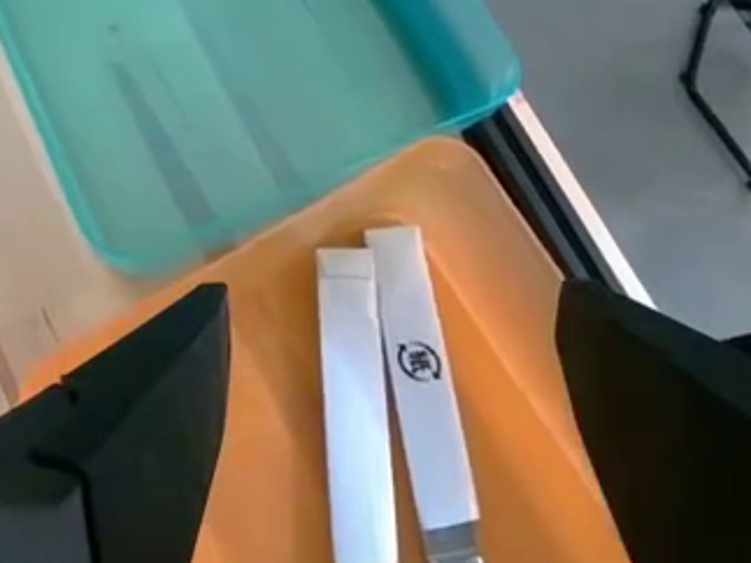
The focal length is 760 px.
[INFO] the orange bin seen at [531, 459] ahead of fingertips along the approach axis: 17 centimetres
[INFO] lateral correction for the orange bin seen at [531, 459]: 7 centimetres to the right
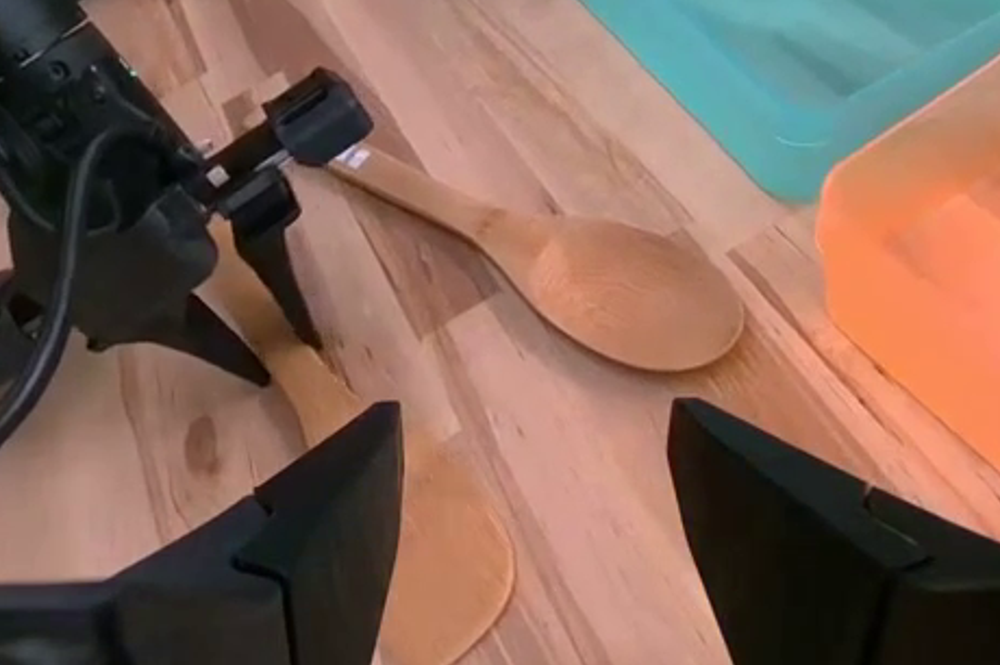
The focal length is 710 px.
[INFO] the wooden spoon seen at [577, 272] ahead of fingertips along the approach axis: 19 centimetres
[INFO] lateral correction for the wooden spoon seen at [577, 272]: 3 centimetres to the right
